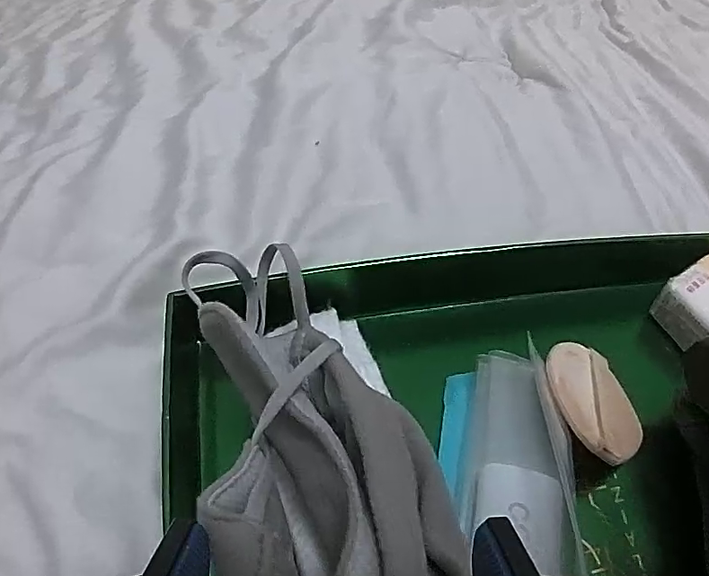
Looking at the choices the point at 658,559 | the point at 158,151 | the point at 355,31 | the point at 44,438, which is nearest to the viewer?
the point at 658,559

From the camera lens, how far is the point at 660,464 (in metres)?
0.189

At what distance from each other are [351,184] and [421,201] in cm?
3.7

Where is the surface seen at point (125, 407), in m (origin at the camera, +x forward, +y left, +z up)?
(0.201, 0.091, -0.045)

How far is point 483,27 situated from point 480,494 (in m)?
0.402

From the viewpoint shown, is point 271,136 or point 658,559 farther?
point 271,136

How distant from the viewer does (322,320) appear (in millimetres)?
221

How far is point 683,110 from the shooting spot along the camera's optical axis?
14.09 inches

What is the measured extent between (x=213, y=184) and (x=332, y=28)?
0.217 meters

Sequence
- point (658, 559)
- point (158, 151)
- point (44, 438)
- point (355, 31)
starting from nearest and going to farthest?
1. point (658, 559)
2. point (44, 438)
3. point (158, 151)
4. point (355, 31)

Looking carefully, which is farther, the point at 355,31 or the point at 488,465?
the point at 355,31

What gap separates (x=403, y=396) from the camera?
21.0 centimetres

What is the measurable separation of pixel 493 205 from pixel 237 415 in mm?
165

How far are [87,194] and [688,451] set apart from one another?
0.331 m

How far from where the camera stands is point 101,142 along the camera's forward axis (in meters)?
0.324

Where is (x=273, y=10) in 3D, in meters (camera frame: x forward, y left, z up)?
(0.456, 0.070, 0.258)

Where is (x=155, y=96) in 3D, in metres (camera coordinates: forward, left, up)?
(0.358, 0.138, 0.141)

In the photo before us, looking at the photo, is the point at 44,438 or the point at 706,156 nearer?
the point at 44,438

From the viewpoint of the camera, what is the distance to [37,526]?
0.553 feet

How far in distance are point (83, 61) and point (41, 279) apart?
0.904 ft

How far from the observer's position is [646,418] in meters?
0.202

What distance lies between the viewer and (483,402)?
0.621ft

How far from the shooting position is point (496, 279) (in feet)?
0.771
